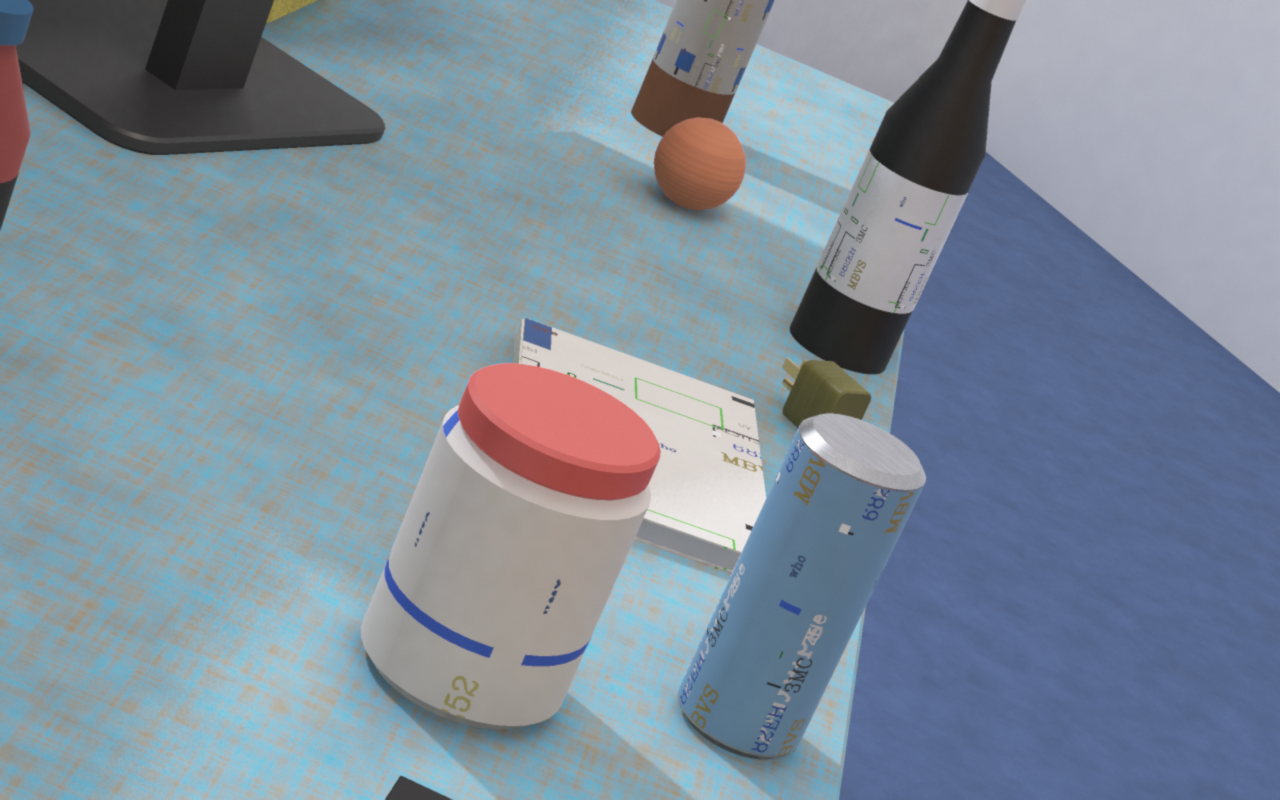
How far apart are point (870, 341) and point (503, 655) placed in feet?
1.84

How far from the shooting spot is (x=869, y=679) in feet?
10.20

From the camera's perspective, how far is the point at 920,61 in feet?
17.96

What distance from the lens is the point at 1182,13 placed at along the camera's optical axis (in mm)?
5088

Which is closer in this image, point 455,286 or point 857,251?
point 455,286

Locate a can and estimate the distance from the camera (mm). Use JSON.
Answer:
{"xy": [800, 585], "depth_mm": 1022}

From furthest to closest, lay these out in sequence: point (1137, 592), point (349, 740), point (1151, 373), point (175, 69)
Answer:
point (1151, 373), point (1137, 592), point (175, 69), point (349, 740)

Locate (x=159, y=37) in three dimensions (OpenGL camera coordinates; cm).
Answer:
(-26.3, 19.8, -145.9)

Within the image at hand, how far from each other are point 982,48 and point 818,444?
0.49 meters

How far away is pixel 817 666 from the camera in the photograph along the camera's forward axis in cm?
104.0

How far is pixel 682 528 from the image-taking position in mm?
1196

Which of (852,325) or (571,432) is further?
(852,325)

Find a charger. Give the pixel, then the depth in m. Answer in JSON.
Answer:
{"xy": [822, 391], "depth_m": 1.374}

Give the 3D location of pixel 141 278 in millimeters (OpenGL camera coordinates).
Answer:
(-232, 57, -1243)

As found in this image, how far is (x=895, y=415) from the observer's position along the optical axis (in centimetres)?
392.3

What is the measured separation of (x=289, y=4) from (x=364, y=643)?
2.498 feet

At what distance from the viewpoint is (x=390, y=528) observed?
111.4 centimetres

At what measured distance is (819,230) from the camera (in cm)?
171.3

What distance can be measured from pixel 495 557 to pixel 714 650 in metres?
0.12
